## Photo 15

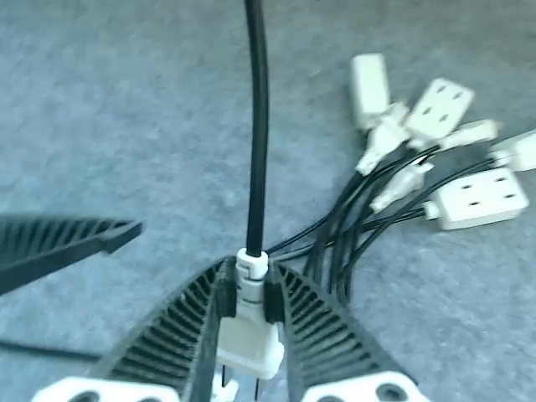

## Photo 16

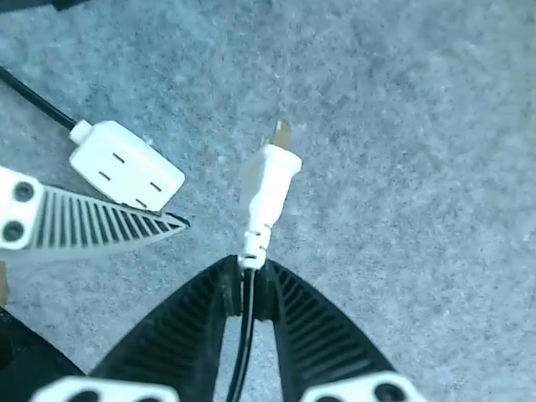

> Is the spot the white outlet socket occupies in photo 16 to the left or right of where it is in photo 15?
left
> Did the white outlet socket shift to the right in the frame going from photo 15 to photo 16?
no
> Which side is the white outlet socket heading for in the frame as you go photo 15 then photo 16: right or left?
left
